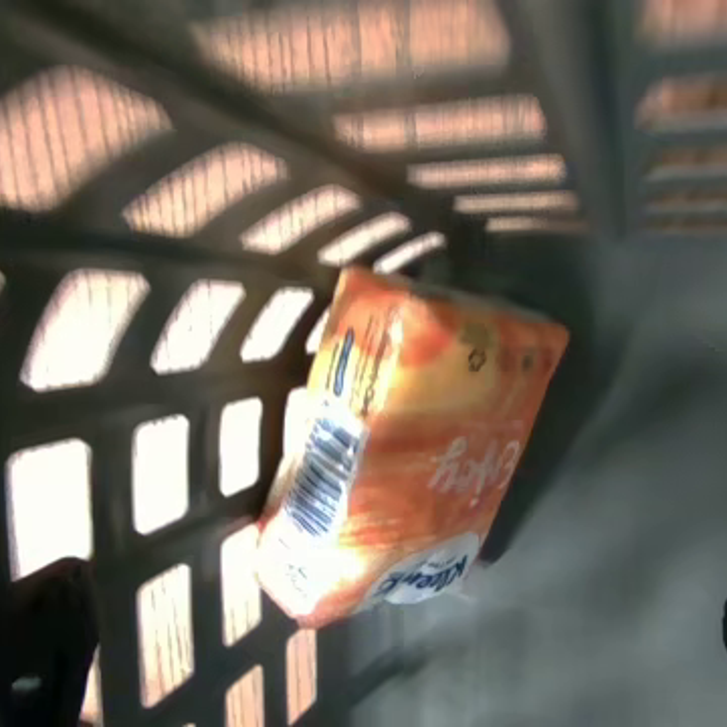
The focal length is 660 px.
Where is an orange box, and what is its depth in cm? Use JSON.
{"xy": [437, 360], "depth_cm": 12.6}
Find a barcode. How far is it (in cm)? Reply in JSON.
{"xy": [334, 445], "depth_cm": 13.3}
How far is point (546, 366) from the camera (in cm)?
15.0
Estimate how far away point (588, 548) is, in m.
0.17
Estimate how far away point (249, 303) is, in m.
0.12
